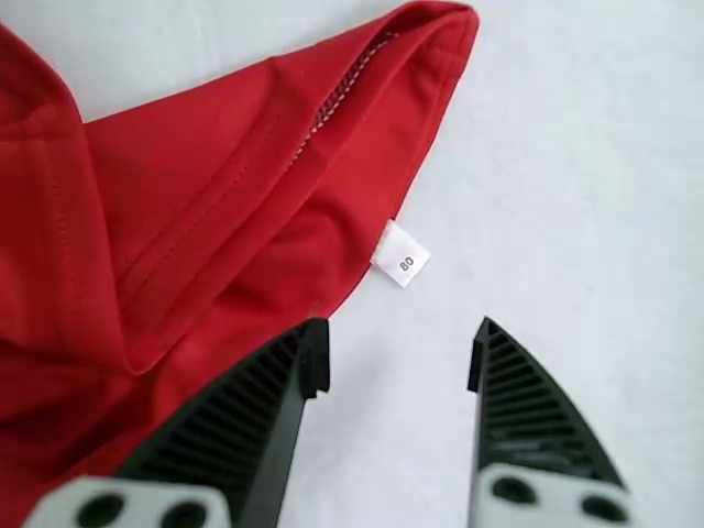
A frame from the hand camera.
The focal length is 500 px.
the small white label how wide
In centimeters, please.
-> 1.6 cm.
What's the camera's distance to the small white label?
1: 16.0 cm 2: 9.1 cm
-> 1
